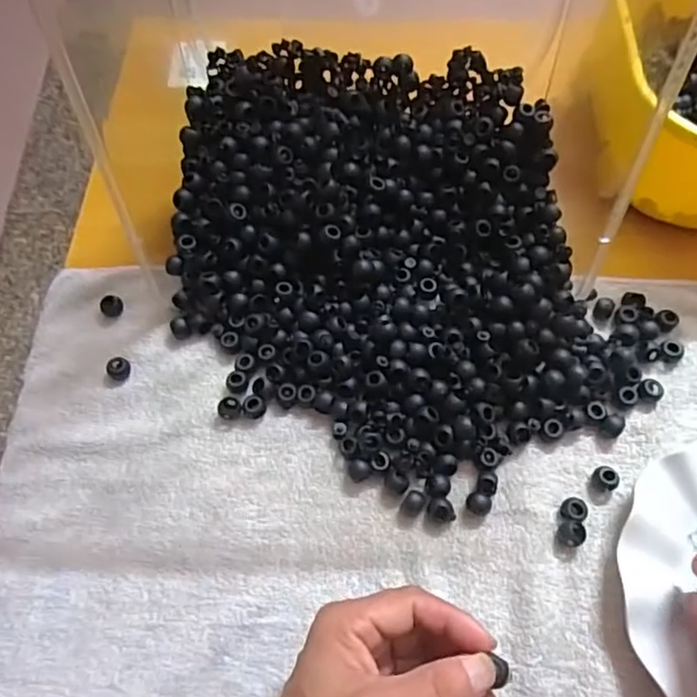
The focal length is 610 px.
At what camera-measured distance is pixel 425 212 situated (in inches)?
17.50

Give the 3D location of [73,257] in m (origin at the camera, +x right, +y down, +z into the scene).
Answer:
(-0.214, -0.071, 0.476)

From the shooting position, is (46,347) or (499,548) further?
(46,347)

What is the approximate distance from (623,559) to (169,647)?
0.867 feet

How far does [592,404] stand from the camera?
1.307 ft

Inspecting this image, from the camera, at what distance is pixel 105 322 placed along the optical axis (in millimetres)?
444

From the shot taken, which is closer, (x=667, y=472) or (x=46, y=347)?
(x=667, y=472)

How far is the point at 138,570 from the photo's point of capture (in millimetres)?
371

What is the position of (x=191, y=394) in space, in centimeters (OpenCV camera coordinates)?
(-10.7, 3.1, 41.8)

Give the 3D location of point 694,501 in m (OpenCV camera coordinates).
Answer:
(0.210, 0.092, 0.370)

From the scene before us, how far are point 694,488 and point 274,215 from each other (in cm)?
31.9

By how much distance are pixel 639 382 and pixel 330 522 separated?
22.3 cm

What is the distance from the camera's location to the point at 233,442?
403 millimetres

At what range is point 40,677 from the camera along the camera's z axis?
0.346 metres

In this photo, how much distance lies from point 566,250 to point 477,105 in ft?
0.417

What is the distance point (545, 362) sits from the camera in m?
0.398

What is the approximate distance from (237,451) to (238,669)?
0.126 metres

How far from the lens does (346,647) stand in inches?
11.40

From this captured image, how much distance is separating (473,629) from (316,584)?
10.5 cm

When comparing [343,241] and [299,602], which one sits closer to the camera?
[299,602]

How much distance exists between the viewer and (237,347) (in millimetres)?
422
